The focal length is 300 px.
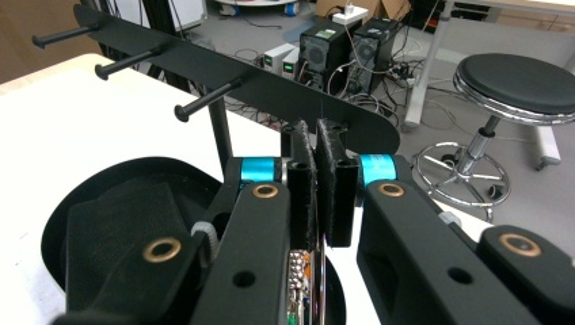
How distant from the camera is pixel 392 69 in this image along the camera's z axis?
1.856 meters

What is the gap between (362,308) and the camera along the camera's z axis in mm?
252

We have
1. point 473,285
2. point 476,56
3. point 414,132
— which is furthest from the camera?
point 414,132

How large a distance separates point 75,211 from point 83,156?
0.129m

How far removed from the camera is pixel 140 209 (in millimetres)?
297

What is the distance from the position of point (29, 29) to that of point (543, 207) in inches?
97.44

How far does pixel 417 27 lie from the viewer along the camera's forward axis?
8.224 feet

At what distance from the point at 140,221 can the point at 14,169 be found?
0.713 feet

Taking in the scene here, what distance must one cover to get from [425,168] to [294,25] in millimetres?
1815

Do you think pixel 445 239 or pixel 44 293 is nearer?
pixel 445 239

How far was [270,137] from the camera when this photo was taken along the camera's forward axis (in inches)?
17.07

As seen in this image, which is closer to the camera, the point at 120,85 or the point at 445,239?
the point at 445,239

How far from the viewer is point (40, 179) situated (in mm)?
354

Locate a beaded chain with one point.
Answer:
[296,278]

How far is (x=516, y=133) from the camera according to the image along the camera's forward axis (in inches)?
61.15

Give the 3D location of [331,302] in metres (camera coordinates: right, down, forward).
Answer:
(0.037, 0.118, 0.246)

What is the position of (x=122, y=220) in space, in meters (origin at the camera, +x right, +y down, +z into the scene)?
(-0.160, 0.056, 0.285)

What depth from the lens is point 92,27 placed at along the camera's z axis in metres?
0.209
